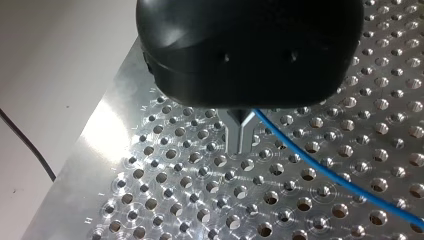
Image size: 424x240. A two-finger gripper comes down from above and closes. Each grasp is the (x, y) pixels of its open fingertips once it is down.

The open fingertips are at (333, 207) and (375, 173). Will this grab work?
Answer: Yes

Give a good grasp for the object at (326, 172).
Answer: [[306, 208], [355, 144]]

